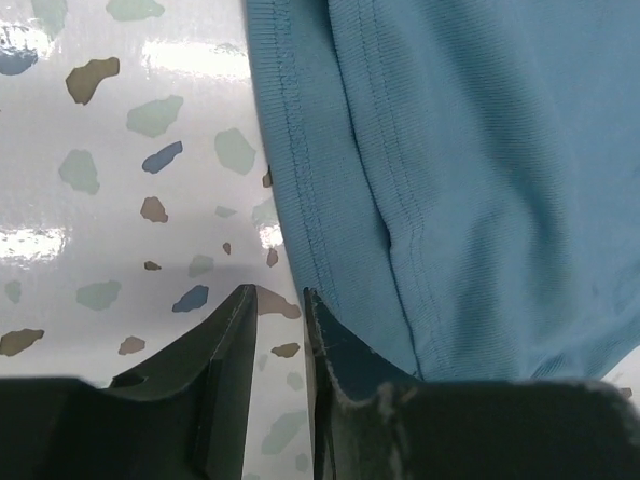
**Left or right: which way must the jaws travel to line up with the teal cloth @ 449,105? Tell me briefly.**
Measured against the claw, the teal cloth @ 449,105 lies right.

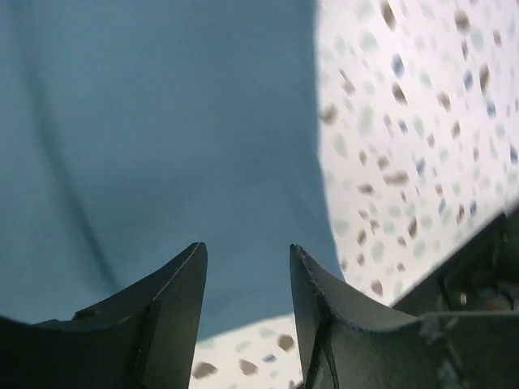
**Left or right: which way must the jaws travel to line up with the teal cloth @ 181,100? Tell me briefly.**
Measured against the claw, the teal cloth @ 181,100 lies left.

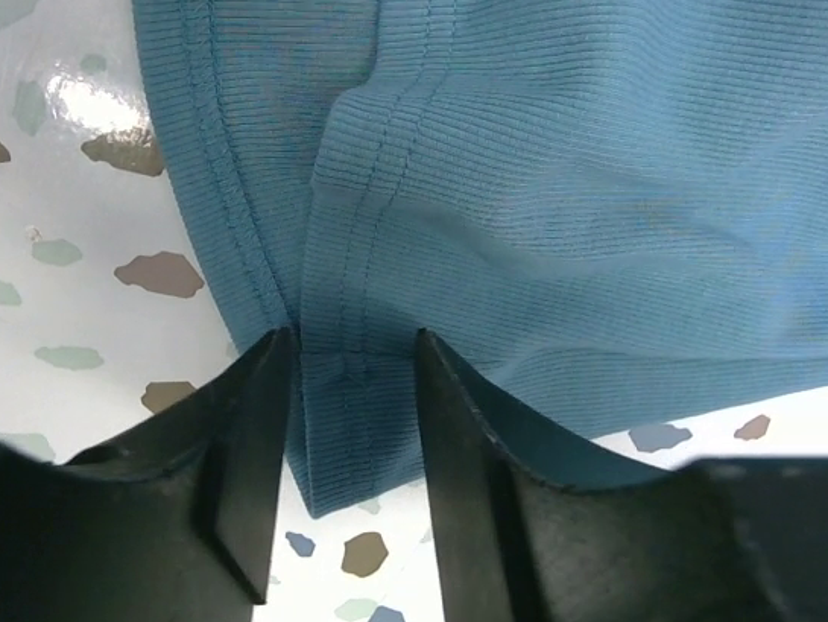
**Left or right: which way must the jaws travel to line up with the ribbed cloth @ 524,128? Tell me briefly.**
Measured against the claw, the ribbed cloth @ 524,128 lies right.

